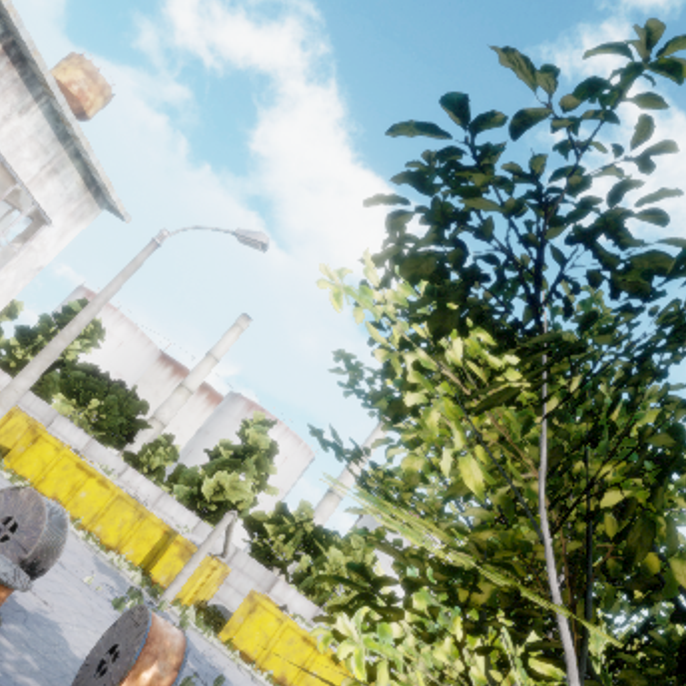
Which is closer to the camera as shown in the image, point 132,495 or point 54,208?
point 54,208

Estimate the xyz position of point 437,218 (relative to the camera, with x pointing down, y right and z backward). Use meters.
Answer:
(-0.50, 0.39, -2.62)

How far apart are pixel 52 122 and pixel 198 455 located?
56130 millimetres

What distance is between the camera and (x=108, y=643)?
11.1 metres

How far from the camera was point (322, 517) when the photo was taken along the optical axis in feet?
220

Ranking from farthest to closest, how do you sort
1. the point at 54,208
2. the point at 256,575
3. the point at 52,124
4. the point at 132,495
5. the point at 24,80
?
the point at 256,575 → the point at 132,495 → the point at 54,208 → the point at 52,124 → the point at 24,80

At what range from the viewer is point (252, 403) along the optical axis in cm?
7218

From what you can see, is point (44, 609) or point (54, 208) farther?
point (54, 208)

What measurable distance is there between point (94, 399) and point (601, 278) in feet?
144

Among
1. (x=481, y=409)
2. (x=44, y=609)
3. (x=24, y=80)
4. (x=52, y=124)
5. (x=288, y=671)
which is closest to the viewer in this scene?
(x=481, y=409)

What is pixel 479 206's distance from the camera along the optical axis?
253 cm

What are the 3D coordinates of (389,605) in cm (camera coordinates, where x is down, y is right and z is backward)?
(158, 28, -371)

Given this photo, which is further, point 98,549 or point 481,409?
point 98,549

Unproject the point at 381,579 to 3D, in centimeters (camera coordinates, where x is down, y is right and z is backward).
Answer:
(137, 23, -358)

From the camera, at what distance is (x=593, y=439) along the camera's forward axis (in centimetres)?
336

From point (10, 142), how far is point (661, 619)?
19016mm

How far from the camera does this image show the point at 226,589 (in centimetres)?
3574

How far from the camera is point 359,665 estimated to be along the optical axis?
11.0 feet

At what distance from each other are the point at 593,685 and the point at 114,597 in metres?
21.6

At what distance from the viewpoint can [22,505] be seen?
14711 millimetres

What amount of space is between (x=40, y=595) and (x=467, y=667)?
1518 centimetres

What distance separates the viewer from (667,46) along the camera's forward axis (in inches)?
75.2

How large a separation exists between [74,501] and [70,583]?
1255 cm
